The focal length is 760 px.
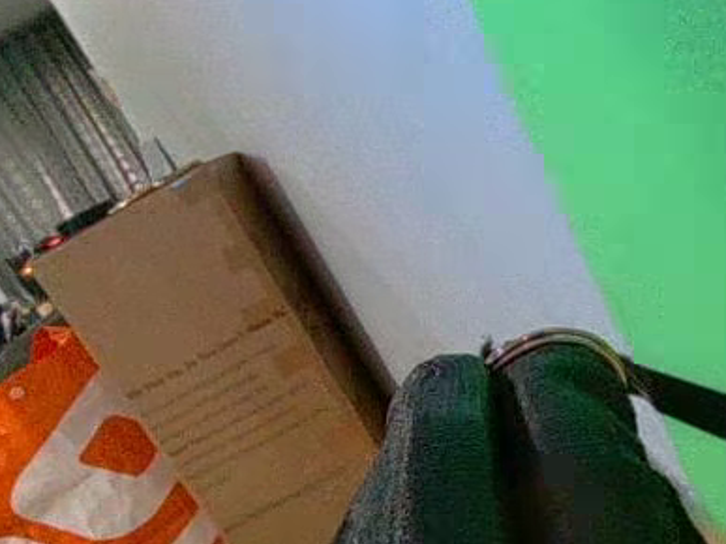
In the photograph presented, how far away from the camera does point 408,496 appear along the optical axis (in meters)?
0.06

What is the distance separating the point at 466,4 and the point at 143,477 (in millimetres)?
638

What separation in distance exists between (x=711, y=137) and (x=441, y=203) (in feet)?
0.57

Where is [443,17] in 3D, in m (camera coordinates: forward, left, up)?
(0.211, -0.023, 0.070)

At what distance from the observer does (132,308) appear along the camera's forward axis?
65.3 cm

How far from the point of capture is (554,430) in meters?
0.07

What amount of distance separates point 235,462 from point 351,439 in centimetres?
10.7

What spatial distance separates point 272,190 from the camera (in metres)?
0.68

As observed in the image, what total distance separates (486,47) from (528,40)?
24 mm

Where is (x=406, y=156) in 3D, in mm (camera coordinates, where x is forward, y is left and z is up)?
(309, -18, 47)

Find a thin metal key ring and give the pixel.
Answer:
(559, 336)

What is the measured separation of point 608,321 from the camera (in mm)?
216

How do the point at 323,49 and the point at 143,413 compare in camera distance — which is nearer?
the point at 323,49

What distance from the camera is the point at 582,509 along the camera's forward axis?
0.201ft

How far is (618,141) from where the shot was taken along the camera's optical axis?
16.0cm

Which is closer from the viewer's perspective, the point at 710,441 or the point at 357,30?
the point at 710,441

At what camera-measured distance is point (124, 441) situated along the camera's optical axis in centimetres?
71.8
